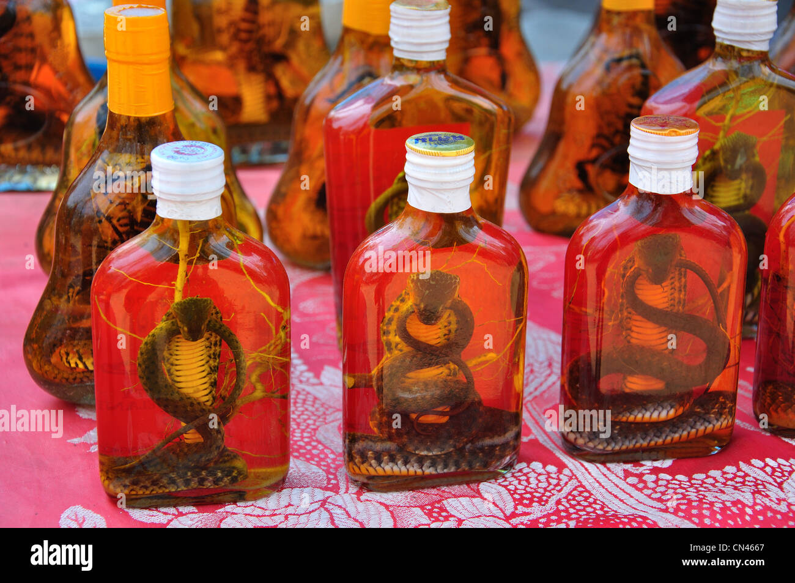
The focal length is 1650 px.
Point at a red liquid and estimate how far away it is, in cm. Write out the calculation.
Position in the image: (241, 312)
Opposite edges: (175, 222), (218, 498)
Apparent size = √((218 − 175)² + (498 − 222)²) = 279 px
Physical size ≈ 12.8 cm
Distance = focal length × physical size ÷ apparent size = 1650 × 12.8 ÷ 279 = 75.7 cm
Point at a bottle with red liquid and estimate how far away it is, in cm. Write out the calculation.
Position in the image: (190, 349)
Opposite edges: (190, 142), (193, 501)
Apparent size = √((193 − 190)² + (501 − 142)²) = 359 px
Physical size ≈ 16.4 cm
Distance = focal length × physical size ÷ apparent size = 1650 × 16.4 ÷ 359 = 75.4 cm
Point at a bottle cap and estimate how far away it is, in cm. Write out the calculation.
Position in the image: (440, 171)
Opposite edges: (439, 132), (440, 211)
Apparent size = √((440 − 439)² + (211 − 132)²) = 79 px
Physical size ≈ 3.6 cm
Distance = focal length × physical size ÷ apparent size = 1650 × 3.6 ÷ 79 = 75.2 cm
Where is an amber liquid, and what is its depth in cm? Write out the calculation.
Position in the image: (449, 361)
Opposite edges: (421, 485), (452, 213)
Apparent size = √((452 − 421)² + (485 − 213)²) = 274 px
Physical size ≈ 12.8 cm
Distance = focal length × physical size ÷ apparent size = 1650 × 12.8 ÷ 274 = 77.1 cm
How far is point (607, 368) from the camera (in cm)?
79.4
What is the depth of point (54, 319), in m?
0.85
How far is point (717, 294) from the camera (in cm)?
79.5
